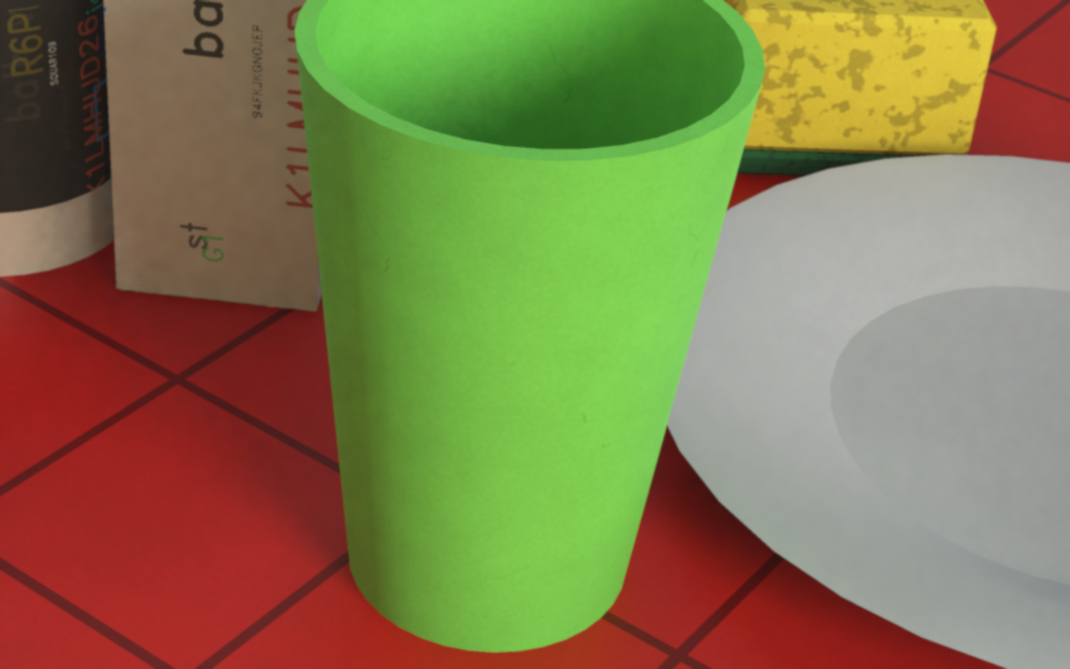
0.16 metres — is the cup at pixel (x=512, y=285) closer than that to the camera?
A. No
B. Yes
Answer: A
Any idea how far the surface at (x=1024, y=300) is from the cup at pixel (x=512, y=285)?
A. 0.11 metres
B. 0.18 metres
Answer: B
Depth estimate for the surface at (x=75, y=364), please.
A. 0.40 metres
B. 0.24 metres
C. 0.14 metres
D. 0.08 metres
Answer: A
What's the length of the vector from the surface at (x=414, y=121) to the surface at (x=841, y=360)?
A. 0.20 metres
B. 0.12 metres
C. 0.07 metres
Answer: B
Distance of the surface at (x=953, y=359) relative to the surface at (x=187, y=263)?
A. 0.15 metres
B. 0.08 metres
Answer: A
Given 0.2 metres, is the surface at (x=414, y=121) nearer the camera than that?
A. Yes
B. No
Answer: B
